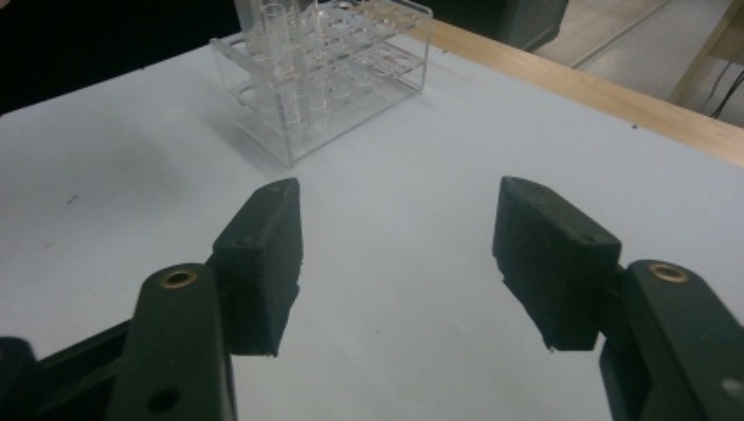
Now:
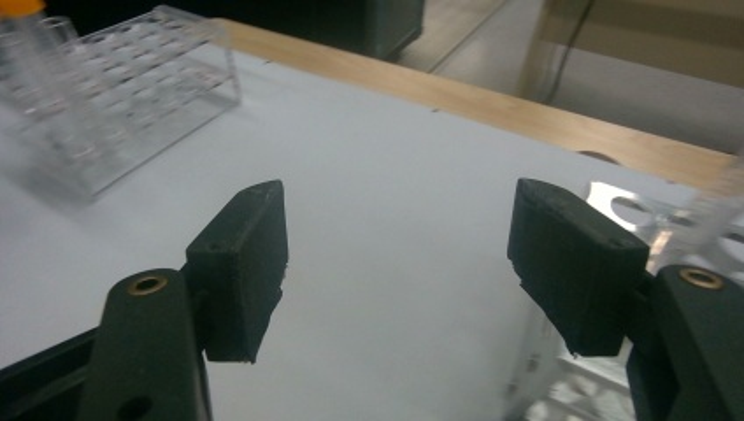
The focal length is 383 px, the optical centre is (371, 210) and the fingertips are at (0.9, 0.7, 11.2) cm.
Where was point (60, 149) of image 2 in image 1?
[279, 115]
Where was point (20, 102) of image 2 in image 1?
[260, 67]
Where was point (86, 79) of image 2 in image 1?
[311, 51]
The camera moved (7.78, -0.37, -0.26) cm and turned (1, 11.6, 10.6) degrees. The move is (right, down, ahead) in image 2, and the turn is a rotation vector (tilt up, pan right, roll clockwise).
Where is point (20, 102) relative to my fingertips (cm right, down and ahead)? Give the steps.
Match in image 1: (260, 67)
Lens distortion: small
With the camera's turn undone = (260, 67) rotated by (-1, -11.6, -10.6) degrees = (144, 94)
Disparity in x = 144 − 20 = 124 px
Pixels from centre = 144 − 371 = -227 px
Depth = (focal length × move right − pixels from centre × move ahead) ÷ disparity = (383 × 7.78 − (-227) × (-0.26)) ÷ 124 = (2979.74 − 59.02) ÷ 124 = 2920.72 ÷ 124 = 23.6 cm
Right of the camera ≈ -21.9 cm
Down from the camera ≈ -6.7 cm
From the fingertips = (right, down, depth) − fingertips = (-21.9, -6.7, 23.6) − (0.9, 0.7, 11.2) = (-22.8, -7.4, 12.4) cm
Is that point where the fingertips would close? no
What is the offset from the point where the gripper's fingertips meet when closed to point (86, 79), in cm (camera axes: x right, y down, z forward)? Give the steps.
Match in image 1: (311, 51)
Lens distortion: small
With the camera's turn undone = (311, 51) rotated by (-1, -11.6, -10.6) degrees = (199, 71)
Disparity in x = 199 − 86 = 113 px
Pixels from centre = 199 − 371 = -172 px
Depth = (focal length × move right − pixels from centre × move ahead) ÷ disparity = (383 × 7.78 − (-172) × (-0.26)) ÷ 113 = (2979.74 − 44.72) ÷ 113 = 2935.02 ÷ 113 = 26.0 cm
Right of the camera ≈ -19.6 cm
Down from the camera ≈ -9.0 cm
From the fingertips = (right, down, depth) − fingertips = (-19.6, -9.0, 26.0) − (0.9, 0.7, 11.2) = (-20.5, -9.7, 14.8) cm
Is that point where the fingertips would close? no
